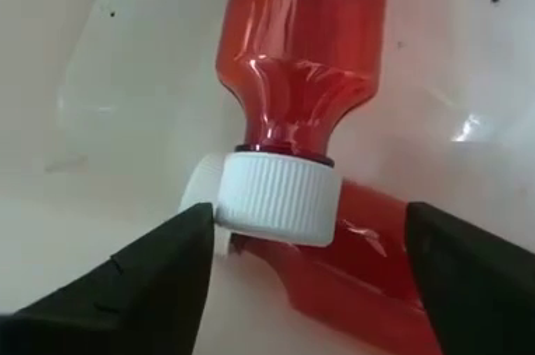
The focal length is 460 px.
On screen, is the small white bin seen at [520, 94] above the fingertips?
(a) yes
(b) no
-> (a) yes
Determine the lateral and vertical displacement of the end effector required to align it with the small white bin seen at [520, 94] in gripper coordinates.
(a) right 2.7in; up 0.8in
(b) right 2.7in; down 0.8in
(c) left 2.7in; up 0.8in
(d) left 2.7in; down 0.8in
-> (a) right 2.7in; up 0.8in
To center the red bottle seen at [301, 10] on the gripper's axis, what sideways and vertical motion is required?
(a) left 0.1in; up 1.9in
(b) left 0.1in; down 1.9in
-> (a) left 0.1in; up 1.9in
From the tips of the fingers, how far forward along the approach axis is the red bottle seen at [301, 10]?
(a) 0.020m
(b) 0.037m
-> (a) 0.020m
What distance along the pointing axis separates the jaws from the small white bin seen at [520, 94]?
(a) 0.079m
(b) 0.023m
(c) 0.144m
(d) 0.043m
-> (d) 0.043m
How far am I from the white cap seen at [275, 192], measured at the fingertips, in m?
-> 0.013m
